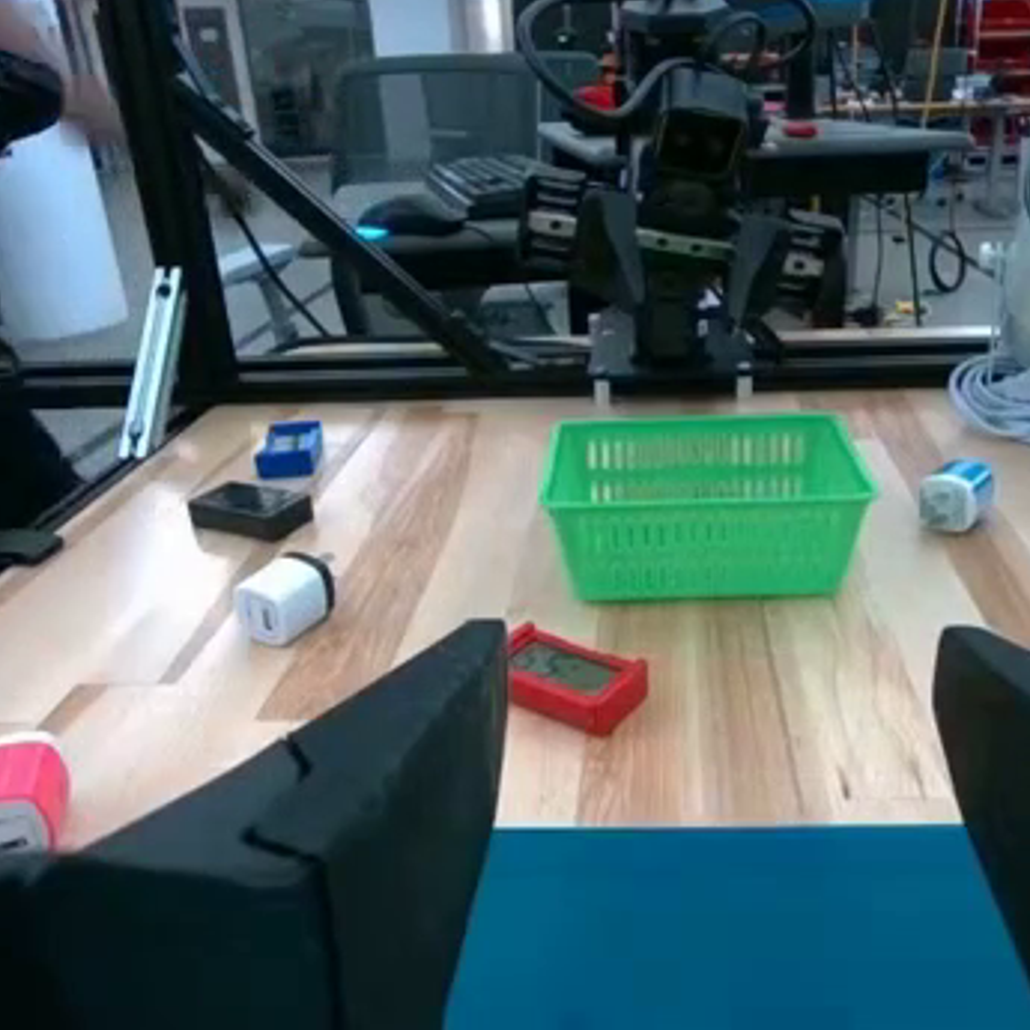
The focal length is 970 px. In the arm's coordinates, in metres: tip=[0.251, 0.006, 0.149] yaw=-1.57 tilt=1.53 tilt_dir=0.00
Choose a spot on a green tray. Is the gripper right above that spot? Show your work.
Green tray: pixel (703, 506)
Spot straight below the gripper: below the image
Offset right in the image ~ 0.018 m
Offset up in the image ~ 0.293 m
Image right, in the arm's axes = (cos(yaw), sin(yaw)) = (cos(-1.57), sin(-1.57)) = (0.001, -1.000)
Image up, in the arm's axes = (-sin(yaw), cos(yaw)) = (1.000, 0.001)
Move = offset right * image right + offset up * image up = 0.018 * (0.001, -1.000) + 0.293 * (1.000, 0.001) = (0.293, -0.018) m
New position = tip + move = (0.251, 0.006) + (0.293, -0.018) = (0.544, -0.012) m
Distance to move = sqrt(0.293**2 + (-0.018)**2) = 0.294 m
Lined up (within 0.02 m)? 0.294 >= 0.02, so no
